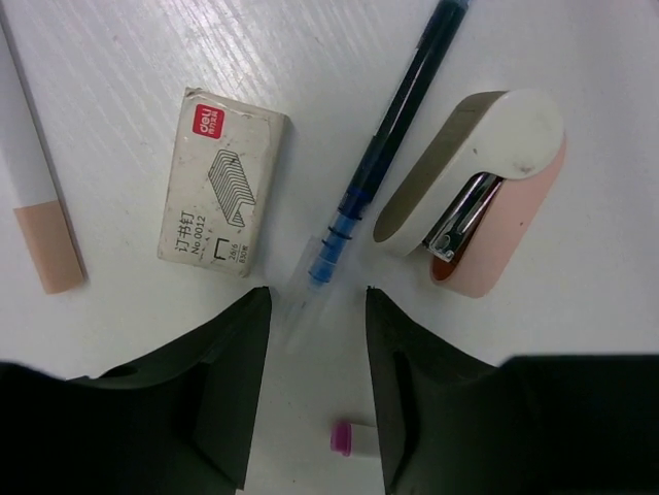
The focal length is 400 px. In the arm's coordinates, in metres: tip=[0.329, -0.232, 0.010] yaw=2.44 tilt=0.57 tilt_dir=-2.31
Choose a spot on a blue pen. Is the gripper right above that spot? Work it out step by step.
Blue pen: pixel (440, 31)
Where the gripper would land: (315, 294)
Gap right in the image ~ 0.042 m
Gap up in the image ~ 0.089 m
Image right, in the arm's axes = (cos(yaw), sin(yaw)) = (cos(2.44), sin(2.44)) = (-0.764, 0.645)
Image up, in the arm's axes = (-sin(yaw), cos(yaw)) = (-0.645, -0.764)
Move = gap right * image right + gap up * image up = 0.042 * (-0.764, 0.645) + 0.089 * (-0.645, -0.764) = (-0.089, -0.041) m
New position = tip + move = (0.329, -0.232) + (-0.089, -0.041) = (0.240, -0.273) m
Length of the move = sqrt((-0.089)**2 + (-0.041)**2) = 0.098 m
Lined up (within 0.02 m)? 0.098 >= 0.02, so no
